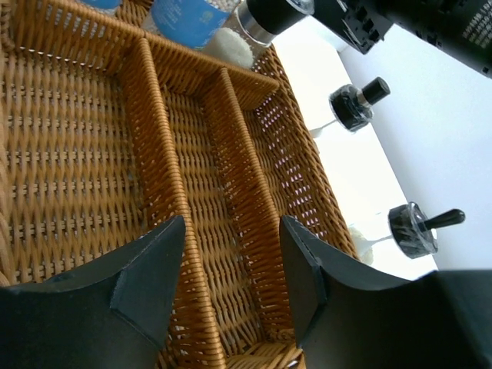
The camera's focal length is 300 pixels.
State the distance between the gripper fingertips and the brown wicker divided tray @ <131, 131>.
15 cm
